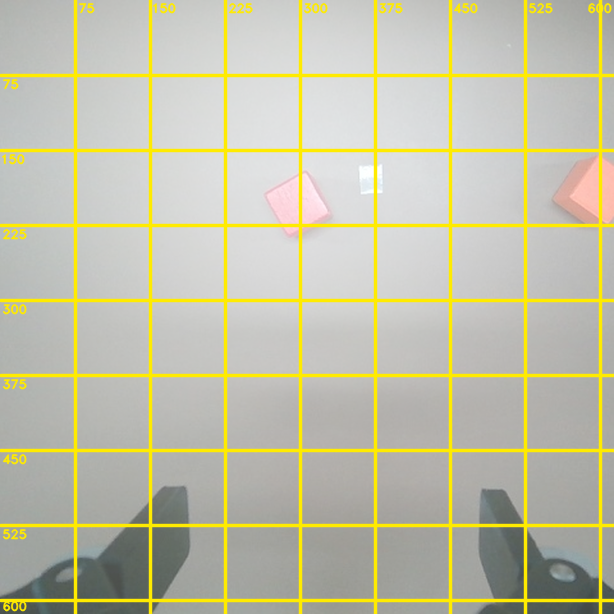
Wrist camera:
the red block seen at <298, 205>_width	53 mm
